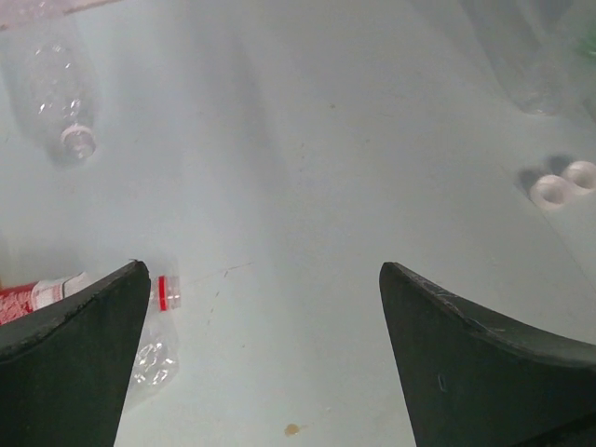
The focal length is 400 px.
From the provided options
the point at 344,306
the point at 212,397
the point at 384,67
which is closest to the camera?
the point at 212,397

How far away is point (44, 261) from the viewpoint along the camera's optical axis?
0.368 metres

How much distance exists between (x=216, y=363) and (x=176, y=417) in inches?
2.07

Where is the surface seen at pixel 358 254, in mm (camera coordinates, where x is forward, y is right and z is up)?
(374, 55, -29)

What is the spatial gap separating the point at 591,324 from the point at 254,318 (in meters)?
0.285

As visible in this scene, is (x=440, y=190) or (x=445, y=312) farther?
(x=440, y=190)

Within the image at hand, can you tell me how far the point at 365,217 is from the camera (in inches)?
15.27

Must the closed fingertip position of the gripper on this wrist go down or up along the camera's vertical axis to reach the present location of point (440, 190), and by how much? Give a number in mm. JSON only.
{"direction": "up", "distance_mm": 50}

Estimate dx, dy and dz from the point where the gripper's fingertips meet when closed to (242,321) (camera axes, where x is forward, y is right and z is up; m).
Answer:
(0.201, -0.035, -0.069)

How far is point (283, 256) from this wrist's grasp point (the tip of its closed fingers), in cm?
22.4

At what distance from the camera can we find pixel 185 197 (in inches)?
15.53

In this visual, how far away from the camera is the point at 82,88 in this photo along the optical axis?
1.446ft

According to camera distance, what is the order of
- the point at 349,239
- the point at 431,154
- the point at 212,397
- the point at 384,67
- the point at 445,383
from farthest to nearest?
the point at 384,67
the point at 431,154
the point at 349,239
the point at 212,397
the point at 445,383

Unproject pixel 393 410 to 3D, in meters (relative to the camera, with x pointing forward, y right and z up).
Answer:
(0.326, 0.076, -0.150)

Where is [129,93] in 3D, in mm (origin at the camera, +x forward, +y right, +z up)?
(444, -193, 149)

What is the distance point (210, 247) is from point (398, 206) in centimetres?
18.3

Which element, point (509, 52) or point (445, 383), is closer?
point (445, 383)

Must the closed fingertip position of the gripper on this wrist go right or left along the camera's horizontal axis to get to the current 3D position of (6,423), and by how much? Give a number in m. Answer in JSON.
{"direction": "left", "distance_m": 0.038}

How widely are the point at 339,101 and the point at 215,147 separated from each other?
0.144 m

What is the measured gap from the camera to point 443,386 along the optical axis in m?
0.097

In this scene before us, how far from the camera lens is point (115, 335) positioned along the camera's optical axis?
0.115 metres

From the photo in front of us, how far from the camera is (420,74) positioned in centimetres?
45.4

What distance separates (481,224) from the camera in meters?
0.386

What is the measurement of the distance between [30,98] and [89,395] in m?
0.464

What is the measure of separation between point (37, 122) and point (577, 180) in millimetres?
562

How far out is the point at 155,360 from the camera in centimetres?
33.5
